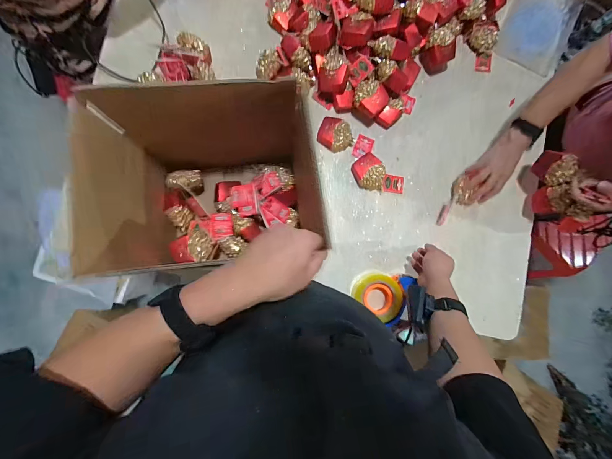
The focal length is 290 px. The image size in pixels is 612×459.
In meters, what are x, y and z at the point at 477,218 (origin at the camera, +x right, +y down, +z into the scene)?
(0.460, -0.030, 0.773)

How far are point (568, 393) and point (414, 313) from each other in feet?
4.88

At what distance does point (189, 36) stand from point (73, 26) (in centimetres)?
36.7

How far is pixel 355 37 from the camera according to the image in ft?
2.22

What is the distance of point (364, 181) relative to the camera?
727 millimetres

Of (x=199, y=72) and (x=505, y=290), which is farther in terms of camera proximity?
(x=505, y=290)

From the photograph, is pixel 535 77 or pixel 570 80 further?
pixel 535 77

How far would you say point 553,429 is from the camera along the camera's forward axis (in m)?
1.15

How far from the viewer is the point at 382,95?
71.0 cm

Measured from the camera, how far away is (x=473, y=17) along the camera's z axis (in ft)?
2.40

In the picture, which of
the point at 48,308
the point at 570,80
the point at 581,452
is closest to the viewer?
the point at 570,80

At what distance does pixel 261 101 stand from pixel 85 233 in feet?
1.40

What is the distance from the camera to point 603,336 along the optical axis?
1.47 metres

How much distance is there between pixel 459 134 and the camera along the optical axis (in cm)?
76.6

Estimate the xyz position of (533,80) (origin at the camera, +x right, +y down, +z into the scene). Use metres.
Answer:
(0.617, -0.405, 0.784)

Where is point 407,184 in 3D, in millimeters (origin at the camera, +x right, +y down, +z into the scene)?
(270, -120, 771)

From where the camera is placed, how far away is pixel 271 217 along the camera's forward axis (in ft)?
2.00

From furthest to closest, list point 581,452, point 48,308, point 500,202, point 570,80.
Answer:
point 581,452 > point 48,308 > point 500,202 > point 570,80

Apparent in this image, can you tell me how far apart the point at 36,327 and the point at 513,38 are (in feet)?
6.37

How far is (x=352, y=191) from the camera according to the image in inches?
29.92

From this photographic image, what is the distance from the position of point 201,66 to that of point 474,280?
884 millimetres

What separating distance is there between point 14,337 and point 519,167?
6.113ft

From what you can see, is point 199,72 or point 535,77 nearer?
point 199,72
